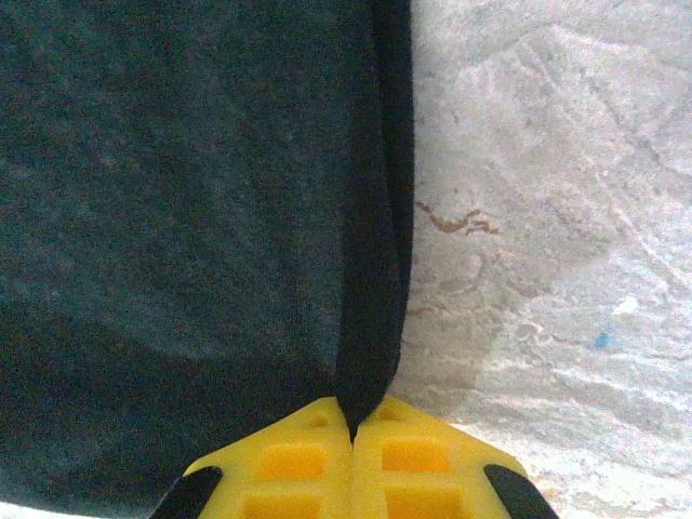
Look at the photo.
| the point at (187, 234) range from camera | 99 mm. |
| the point at (629, 382) range from camera | 84 mm. |
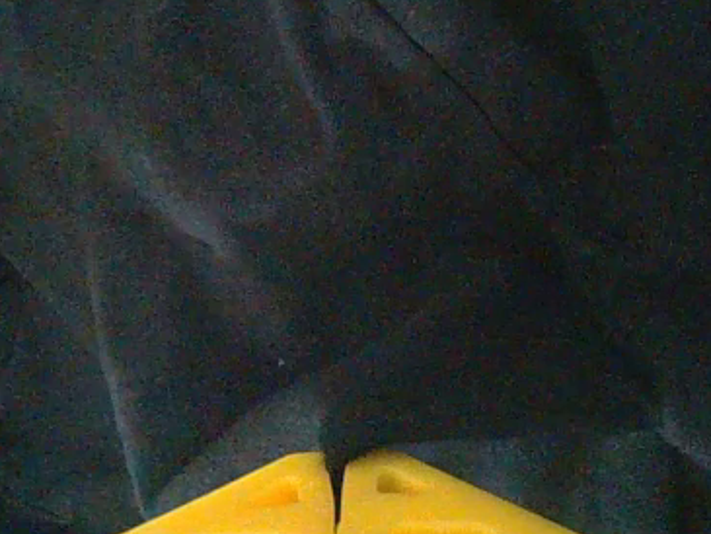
| the point at (55, 160) range from camera | 193 mm. |
| the point at (386, 154) range from camera | 139 mm. |
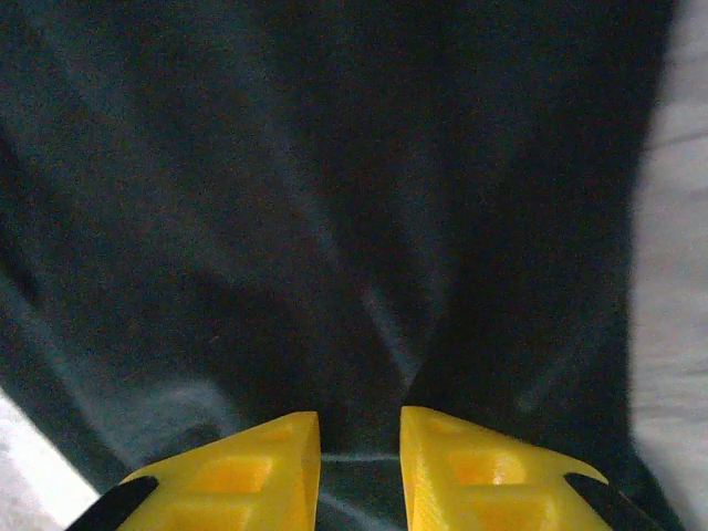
| the point at (94, 248) range from camera | 139 mm. |
| the point at (329, 79) range from camera | 79 mm. |
